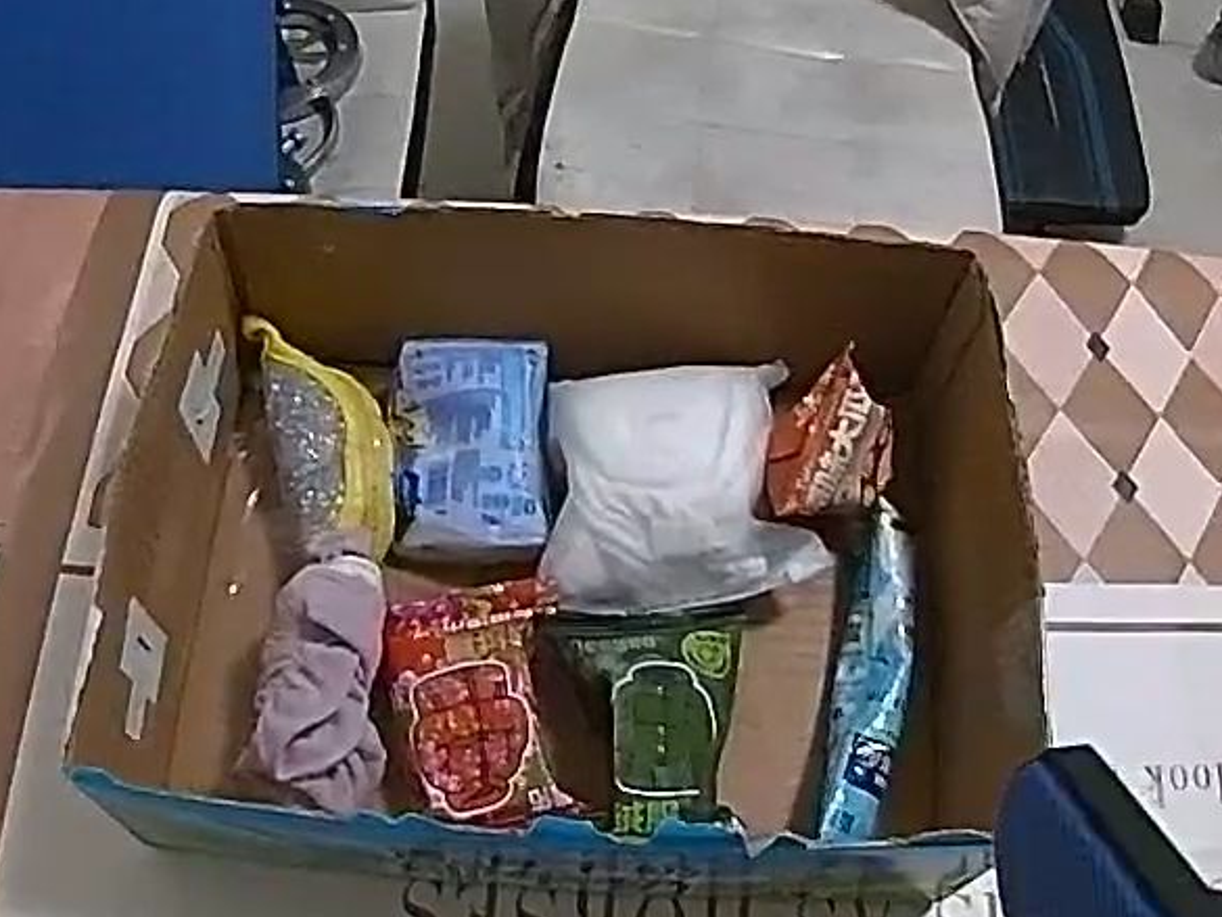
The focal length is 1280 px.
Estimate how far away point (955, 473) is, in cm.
51.7
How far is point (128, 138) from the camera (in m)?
1.027
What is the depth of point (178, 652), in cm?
52.0
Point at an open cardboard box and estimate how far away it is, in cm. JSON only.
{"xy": [989, 468], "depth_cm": 47.7}
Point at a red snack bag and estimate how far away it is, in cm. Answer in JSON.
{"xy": [466, 709], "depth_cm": 47.8}
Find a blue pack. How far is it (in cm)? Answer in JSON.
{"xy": [466, 448], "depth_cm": 54.5}
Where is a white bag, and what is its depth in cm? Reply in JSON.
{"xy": [654, 479], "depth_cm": 51.3}
